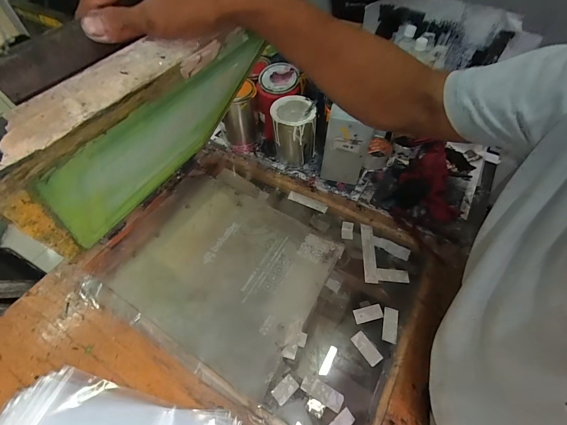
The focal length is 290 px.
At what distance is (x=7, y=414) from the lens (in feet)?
1.47

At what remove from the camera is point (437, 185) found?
685 mm

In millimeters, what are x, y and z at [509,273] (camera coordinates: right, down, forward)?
(240, 64, 305)

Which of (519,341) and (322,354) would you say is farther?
(322,354)

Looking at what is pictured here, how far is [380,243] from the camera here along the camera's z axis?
2.088 feet

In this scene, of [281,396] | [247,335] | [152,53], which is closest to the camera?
[152,53]

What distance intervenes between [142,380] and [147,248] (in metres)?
0.26

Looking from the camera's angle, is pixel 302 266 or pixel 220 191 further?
pixel 220 191

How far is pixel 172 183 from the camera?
0.75m

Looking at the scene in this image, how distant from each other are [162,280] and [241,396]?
0.27m

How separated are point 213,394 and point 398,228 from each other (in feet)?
1.61

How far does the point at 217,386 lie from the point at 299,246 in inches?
11.80

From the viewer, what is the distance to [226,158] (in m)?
0.78

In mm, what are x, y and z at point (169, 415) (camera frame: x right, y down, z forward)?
(-180, 320, 454)

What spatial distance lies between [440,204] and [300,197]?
0.33 m

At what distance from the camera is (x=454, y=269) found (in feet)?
1.91

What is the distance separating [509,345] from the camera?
277 mm

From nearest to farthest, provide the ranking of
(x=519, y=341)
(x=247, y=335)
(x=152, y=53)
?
(x=152, y=53) < (x=519, y=341) < (x=247, y=335)

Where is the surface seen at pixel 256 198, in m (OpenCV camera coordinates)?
(-0.066, -0.034, 0.707)

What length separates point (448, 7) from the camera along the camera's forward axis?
2.315 feet

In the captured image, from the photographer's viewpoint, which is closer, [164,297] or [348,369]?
[348,369]

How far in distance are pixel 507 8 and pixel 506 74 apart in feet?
1.75

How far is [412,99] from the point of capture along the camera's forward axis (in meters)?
0.33
